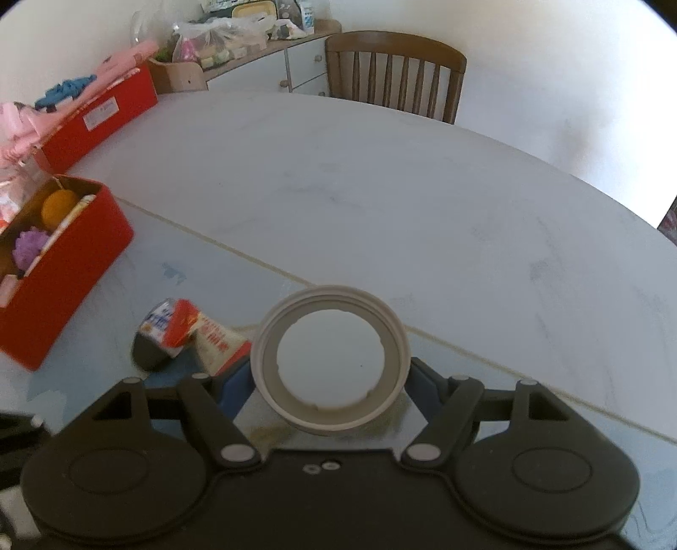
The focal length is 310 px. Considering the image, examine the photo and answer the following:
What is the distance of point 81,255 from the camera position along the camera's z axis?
210mm

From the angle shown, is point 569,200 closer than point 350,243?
No

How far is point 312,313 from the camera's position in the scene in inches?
5.36

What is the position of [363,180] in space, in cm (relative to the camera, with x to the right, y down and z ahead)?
(3.0, -10.2, 28.2)

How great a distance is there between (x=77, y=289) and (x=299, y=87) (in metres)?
0.838

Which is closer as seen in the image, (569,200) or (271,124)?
(569,200)

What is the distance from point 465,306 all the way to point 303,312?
120 mm

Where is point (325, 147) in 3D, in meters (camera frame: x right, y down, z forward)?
(-0.006, -0.154, 0.321)

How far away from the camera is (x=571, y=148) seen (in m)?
0.705

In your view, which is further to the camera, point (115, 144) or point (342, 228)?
point (115, 144)

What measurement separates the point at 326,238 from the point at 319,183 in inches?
2.90

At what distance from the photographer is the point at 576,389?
0.505ft

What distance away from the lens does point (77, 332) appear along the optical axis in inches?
8.02

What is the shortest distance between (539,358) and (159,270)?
29.5 cm

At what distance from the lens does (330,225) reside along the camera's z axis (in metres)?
0.249

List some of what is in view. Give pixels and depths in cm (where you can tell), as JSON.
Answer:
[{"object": "wooden chair", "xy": [403, 46], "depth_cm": 71.1}, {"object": "beige ring-shaped lid", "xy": [330, 363]}]

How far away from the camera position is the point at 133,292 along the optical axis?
0.736 feet

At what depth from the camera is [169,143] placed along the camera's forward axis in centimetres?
38.2
